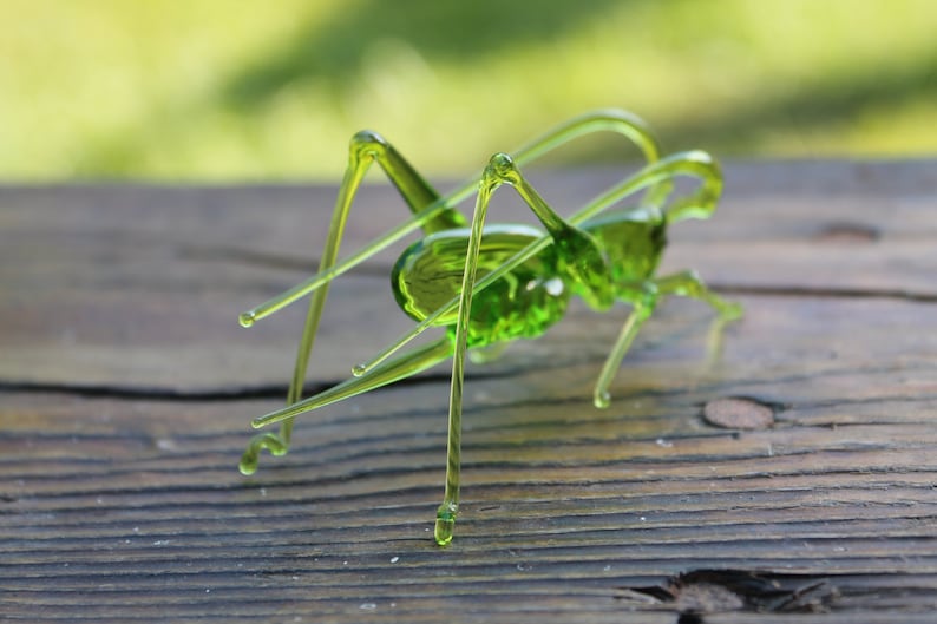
Taking depth into account, the glass grasshopper figurine @ [502, 269] and point [795, 211] are 83 mm apart.
Point [149, 230] is farther from the camera than the glass grasshopper figurine @ [502, 269] by 73 mm.
Looking at point [234, 521] and point [795, 211], the one further back is point [795, 211].
The camera sees point [60, 256] at a depth of 293 mm.
